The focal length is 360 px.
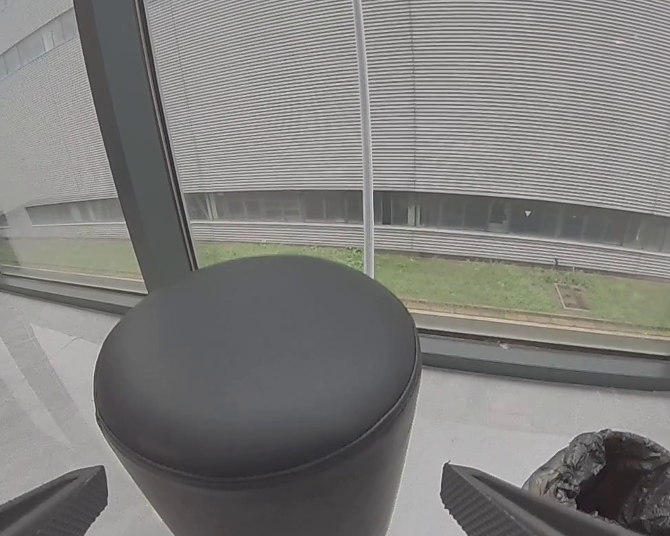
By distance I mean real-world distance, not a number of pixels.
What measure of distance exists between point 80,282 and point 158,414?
140.4 centimetres

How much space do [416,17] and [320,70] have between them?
224 millimetres

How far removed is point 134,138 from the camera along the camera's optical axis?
764 mm

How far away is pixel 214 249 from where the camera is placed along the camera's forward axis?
1009 millimetres

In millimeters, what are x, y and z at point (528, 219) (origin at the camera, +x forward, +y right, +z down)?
(758, 425, -108)

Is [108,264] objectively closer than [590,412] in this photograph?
No

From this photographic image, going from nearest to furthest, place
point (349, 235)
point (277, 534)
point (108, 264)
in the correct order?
point (277, 534) < point (349, 235) < point (108, 264)

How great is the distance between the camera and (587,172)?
67.7 cm

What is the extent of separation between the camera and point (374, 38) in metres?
0.671

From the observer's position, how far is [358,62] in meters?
0.697

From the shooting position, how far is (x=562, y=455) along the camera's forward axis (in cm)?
40.2

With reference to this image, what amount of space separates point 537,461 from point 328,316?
24.69 inches

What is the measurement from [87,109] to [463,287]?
1.184 meters

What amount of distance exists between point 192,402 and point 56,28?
123.4 cm

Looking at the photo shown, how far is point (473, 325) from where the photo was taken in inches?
35.96

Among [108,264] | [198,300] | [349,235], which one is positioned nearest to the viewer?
[198,300]

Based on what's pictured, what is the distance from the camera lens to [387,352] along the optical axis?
0.949ft

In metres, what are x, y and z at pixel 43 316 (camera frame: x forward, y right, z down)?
(1.146, -1.162, 0.181)

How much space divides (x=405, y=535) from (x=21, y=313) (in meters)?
1.611

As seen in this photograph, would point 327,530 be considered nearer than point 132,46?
Yes

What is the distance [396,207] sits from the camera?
82.6 cm

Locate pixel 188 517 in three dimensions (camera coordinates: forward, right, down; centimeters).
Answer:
(22.8, -10.9, 19.7)

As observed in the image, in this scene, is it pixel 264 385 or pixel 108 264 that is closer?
pixel 264 385
